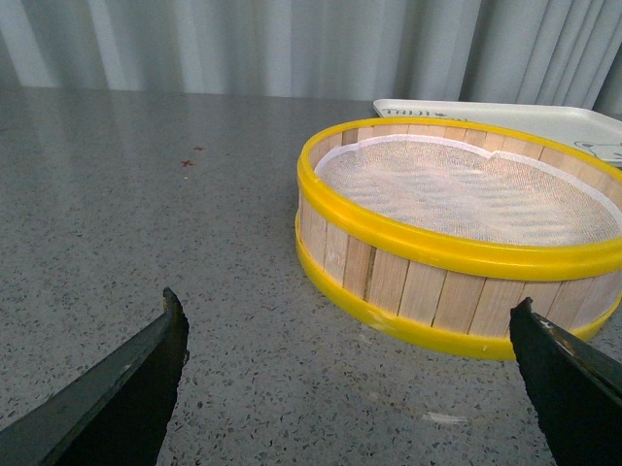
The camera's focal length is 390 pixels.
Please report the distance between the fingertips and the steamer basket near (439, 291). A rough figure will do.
10 cm

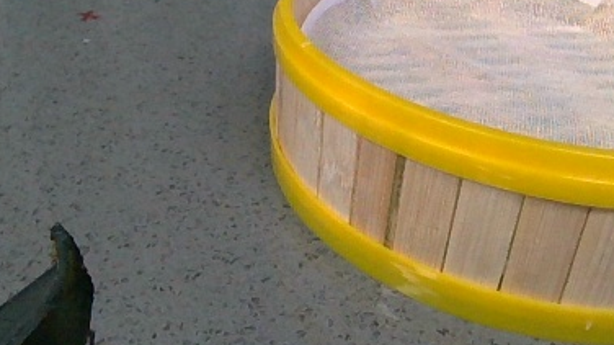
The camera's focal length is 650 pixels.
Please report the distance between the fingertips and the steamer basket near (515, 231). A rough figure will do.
10 cm

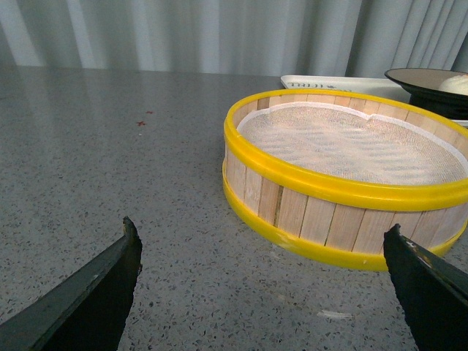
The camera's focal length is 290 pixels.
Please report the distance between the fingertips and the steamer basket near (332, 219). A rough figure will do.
10 cm

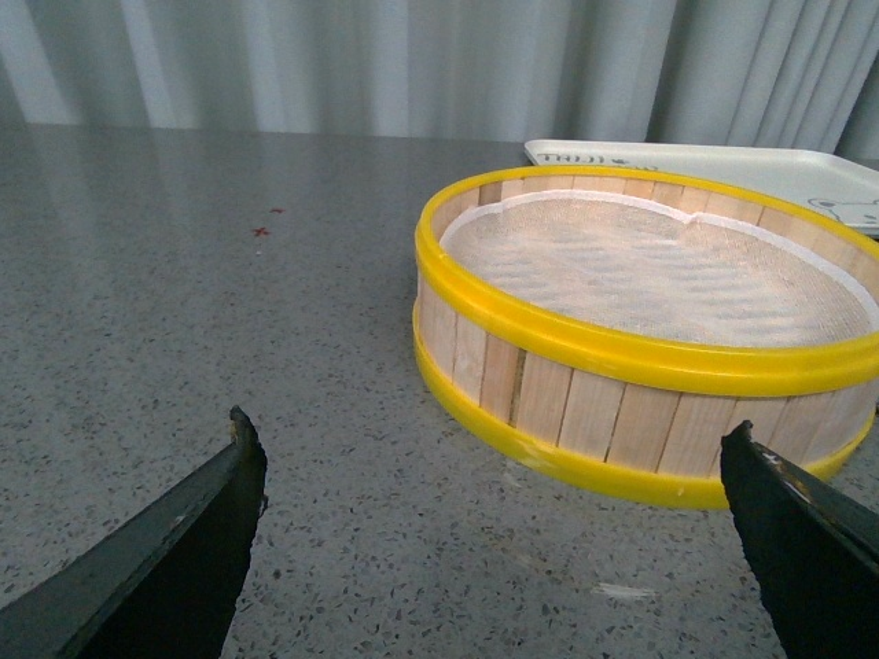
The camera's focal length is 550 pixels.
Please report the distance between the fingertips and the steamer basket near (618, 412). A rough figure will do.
10 cm

